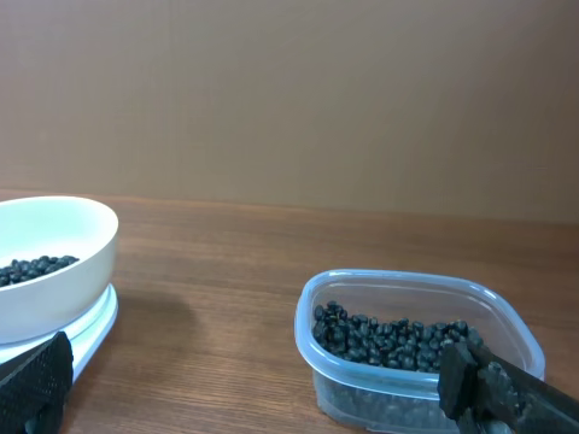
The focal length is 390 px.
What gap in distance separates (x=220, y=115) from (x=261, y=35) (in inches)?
4.96

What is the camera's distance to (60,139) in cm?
61.5

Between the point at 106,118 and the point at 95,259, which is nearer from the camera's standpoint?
the point at 95,259

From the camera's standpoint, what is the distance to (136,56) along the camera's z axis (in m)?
0.552

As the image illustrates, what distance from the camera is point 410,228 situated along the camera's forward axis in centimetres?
57.9

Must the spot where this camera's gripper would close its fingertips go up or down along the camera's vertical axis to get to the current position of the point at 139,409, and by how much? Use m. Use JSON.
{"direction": "down", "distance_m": 0.110}

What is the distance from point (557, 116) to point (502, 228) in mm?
167

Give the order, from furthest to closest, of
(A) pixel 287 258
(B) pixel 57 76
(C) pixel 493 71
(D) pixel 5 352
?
(B) pixel 57 76
(C) pixel 493 71
(A) pixel 287 258
(D) pixel 5 352

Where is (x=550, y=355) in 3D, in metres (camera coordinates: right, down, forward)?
(0.232, 0.123, 0.363)

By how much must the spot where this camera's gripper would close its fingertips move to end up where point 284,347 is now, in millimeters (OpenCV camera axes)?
(1, 83, 257)

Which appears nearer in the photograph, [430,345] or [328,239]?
[430,345]

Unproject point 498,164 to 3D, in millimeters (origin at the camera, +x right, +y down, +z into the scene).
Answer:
(302, -76, 586)

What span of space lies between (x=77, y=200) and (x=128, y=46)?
0.288 m

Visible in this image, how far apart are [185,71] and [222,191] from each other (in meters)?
0.190

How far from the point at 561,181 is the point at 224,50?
51.9cm

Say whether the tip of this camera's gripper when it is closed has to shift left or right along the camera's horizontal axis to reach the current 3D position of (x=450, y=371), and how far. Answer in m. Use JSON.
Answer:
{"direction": "right", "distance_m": 0.046}

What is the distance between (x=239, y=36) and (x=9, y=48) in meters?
0.356

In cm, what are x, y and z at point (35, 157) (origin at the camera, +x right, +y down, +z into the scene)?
(-43.2, -10.2, 63.2)

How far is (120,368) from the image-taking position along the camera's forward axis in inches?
12.54

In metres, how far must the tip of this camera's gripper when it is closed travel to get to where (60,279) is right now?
0.235

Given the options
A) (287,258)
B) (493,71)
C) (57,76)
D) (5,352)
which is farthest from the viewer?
(57,76)

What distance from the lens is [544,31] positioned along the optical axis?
50.9 cm

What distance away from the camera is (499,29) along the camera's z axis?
1.676 feet

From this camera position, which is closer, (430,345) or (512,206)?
(430,345)

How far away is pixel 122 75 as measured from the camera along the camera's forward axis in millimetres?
565

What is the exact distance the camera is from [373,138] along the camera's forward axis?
58.1 cm

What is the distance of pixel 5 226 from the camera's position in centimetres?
36.5
